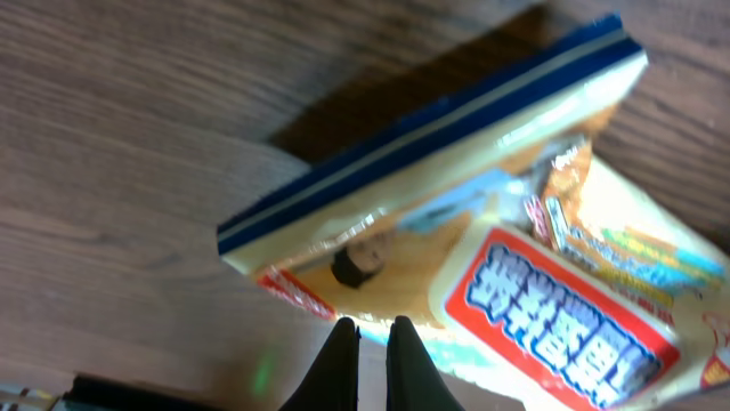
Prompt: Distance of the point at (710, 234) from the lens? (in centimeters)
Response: 15.2 centimeters

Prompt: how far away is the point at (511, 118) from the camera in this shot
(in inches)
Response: 3.7 inches

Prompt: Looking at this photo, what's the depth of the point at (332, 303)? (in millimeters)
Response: 140 millimeters

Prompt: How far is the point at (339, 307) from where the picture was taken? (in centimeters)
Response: 14.0 centimeters

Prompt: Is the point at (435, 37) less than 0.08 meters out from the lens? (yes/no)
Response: no

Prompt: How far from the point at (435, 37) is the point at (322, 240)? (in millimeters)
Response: 75 millimeters

